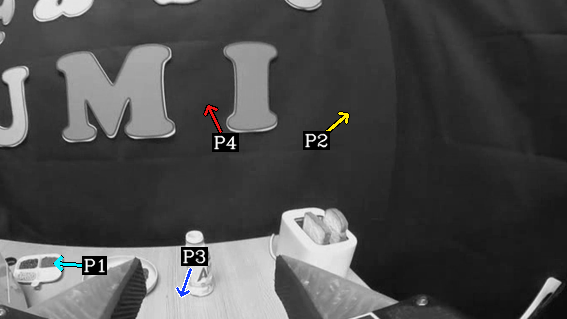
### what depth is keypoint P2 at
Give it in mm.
The depth is 888 mm.

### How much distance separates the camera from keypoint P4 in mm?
About 731 mm.

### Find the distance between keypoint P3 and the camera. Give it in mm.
Roughly 517 mm from the viewpoint.

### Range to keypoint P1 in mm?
Approximately 508 mm.

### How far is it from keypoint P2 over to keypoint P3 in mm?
About 767 mm apart.

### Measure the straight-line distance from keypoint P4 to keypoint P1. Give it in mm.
Close to 692 mm.

